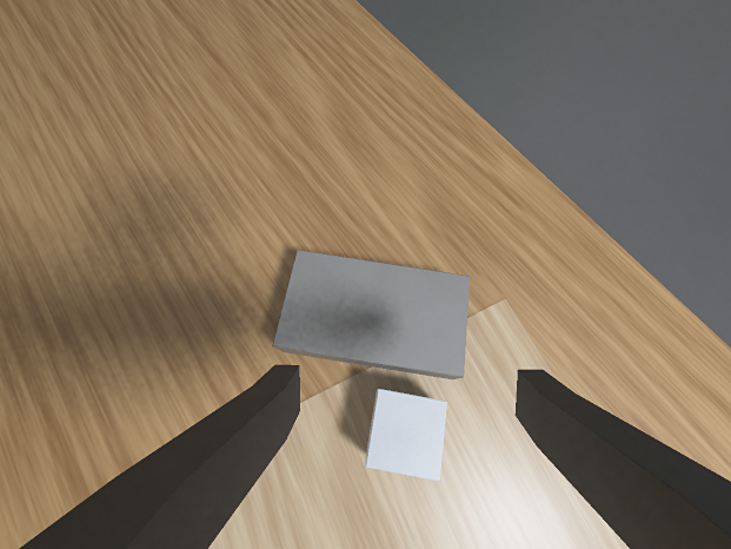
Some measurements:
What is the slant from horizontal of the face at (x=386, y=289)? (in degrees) 0 degrees
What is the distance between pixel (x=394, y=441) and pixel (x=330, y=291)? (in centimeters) 11 cm
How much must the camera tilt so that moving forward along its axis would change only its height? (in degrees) 19 degrees
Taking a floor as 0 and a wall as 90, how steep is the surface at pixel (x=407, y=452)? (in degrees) 0 degrees
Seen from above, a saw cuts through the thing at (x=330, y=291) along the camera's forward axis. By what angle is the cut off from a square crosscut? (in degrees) 9 degrees
